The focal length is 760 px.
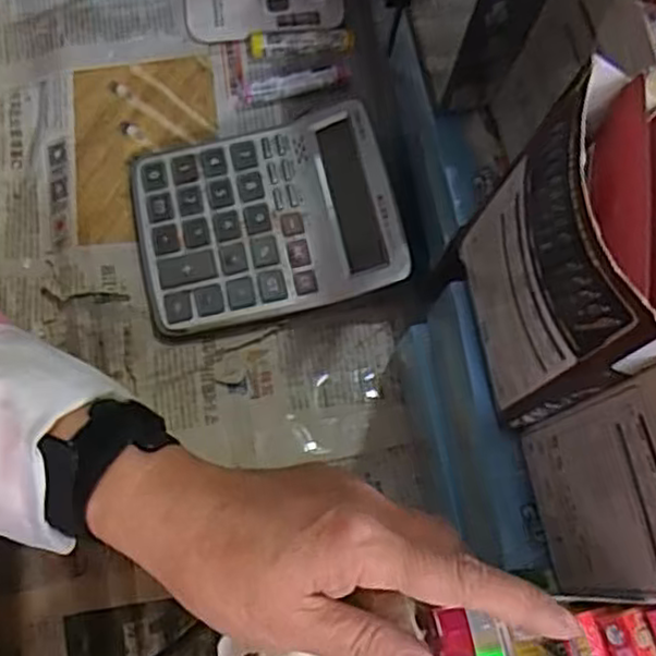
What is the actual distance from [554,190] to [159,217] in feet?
0.990

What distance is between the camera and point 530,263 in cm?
30.0

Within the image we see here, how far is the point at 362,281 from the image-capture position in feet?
1.587

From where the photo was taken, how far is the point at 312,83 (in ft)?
1.813

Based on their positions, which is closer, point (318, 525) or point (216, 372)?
point (318, 525)

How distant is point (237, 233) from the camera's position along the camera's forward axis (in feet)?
1.640

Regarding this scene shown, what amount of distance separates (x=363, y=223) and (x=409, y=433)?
0.137 meters

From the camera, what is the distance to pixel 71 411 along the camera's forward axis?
0.304m

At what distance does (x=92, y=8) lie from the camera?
562 millimetres

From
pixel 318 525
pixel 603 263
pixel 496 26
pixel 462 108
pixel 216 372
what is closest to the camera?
pixel 603 263

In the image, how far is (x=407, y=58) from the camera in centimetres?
54.5

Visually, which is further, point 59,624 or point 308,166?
point 308,166

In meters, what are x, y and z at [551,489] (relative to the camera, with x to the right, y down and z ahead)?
(0.100, 0.073, 0.356)

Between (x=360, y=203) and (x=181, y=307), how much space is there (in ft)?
0.439

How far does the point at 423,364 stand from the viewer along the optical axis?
460 millimetres

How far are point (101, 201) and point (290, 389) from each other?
18.5 centimetres

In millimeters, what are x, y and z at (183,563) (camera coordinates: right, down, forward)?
(-53, 87, 276)

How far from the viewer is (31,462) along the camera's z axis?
284 millimetres

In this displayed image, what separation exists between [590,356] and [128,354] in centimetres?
30.3

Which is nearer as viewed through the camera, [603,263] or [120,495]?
[603,263]

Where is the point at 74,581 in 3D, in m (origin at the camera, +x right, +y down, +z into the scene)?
(-0.156, 0.156, 0.454)

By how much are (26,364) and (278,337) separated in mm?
212

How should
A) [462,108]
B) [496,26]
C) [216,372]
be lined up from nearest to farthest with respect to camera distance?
[496,26] → [462,108] → [216,372]
